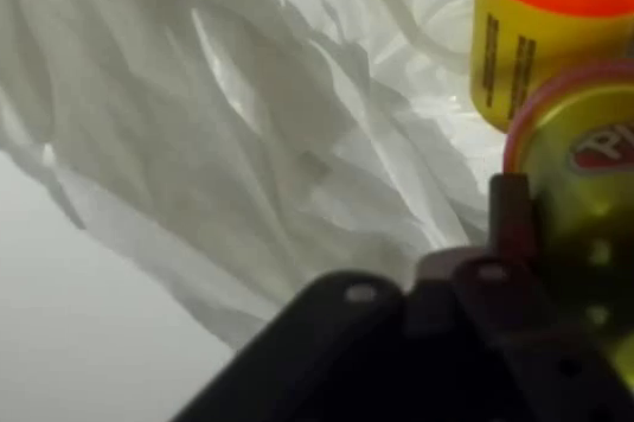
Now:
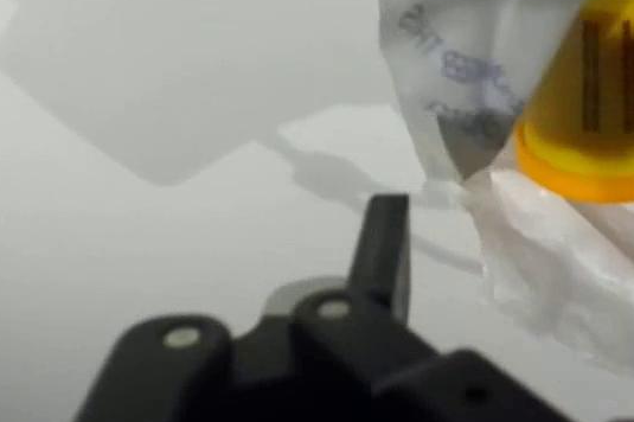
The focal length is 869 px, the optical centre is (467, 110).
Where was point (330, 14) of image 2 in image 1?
hidden
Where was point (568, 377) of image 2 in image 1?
hidden
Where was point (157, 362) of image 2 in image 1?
on the gripper
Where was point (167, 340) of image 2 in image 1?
on the gripper
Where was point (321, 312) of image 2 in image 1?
on the gripper
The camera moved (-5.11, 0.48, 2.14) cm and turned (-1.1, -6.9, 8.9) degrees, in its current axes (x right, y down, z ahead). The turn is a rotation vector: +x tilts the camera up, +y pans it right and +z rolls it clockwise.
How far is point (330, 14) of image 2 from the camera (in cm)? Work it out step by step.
Match in image 1: hidden, so can't triangulate
Estimated depth ≈ 27.6 cm
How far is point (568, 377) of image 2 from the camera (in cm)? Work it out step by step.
Match in image 1: hidden, so can't triangulate
Estimated depth ≈ 37.0 cm
